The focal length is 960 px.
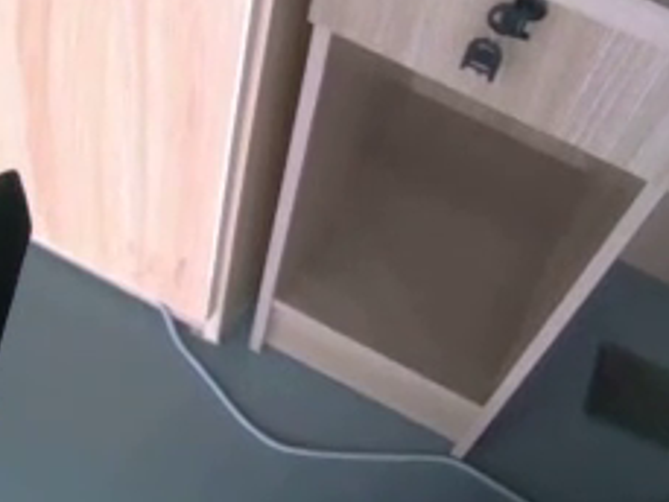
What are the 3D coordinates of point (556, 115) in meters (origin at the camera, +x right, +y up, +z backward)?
(0.150, 0.092, -0.654)

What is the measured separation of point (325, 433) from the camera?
3.585 feet

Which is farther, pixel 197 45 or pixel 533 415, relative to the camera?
pixel 533 415

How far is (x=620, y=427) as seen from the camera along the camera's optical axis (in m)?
1.156

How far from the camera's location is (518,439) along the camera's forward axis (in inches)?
44.41

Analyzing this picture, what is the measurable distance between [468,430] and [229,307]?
29.2 centimetres

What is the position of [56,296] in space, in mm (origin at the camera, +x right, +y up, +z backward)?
(-330, -54, -1129)

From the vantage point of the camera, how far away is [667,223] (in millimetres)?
1197

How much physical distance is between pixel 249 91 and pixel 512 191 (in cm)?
50.8

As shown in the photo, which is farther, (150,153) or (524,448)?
(524,448)

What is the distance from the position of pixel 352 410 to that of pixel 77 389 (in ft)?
1.026

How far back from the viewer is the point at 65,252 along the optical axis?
105.5 cm

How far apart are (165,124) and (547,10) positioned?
357 millimetres

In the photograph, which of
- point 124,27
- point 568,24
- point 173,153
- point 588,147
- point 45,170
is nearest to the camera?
point 568,24

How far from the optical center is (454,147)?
1190 mm

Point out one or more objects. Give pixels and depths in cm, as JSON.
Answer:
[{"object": "small locked drawer", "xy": [498, 30], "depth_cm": 59.2}]

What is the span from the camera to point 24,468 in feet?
3.337

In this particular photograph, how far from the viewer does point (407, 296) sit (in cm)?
106.0
